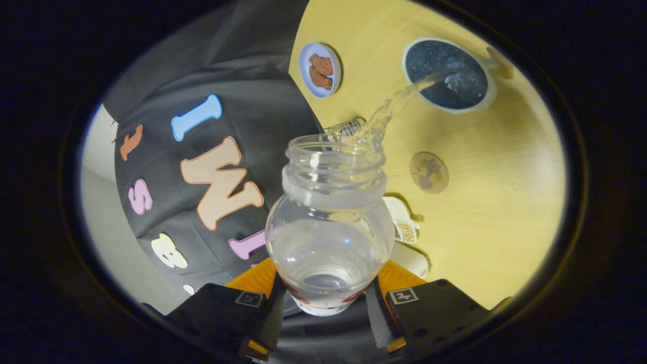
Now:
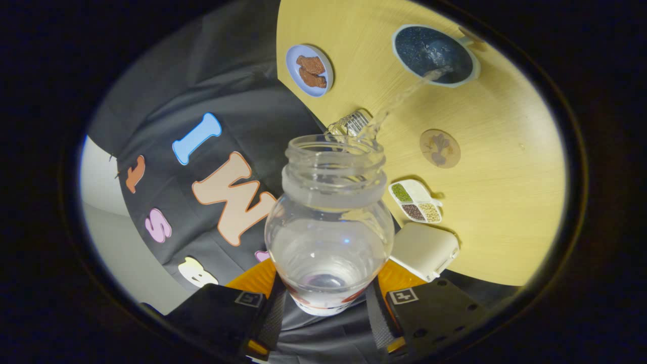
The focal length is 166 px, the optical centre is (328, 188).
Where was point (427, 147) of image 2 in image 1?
[416, 169]
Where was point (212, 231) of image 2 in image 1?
[191, 212]
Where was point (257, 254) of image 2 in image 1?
[230, 241]
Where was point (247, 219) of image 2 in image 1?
[228, 205]
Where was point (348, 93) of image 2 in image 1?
[350, 100]
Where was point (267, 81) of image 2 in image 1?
[277, 73]
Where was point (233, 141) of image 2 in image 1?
[230, 126]
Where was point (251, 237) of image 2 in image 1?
[228, 224]
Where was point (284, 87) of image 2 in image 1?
[292, 82]
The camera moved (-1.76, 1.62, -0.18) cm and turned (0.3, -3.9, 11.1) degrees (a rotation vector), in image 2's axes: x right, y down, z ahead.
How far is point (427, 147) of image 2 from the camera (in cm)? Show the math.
Match in image 1: (416, 169)
Lens distortion: too large to triangulate
Depth ≈ 26.0 cm
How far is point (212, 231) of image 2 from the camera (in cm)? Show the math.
Match in image 1: (191, 212)
Lens distortion: too large to triangulate
Depth ≈ 58.1 cm
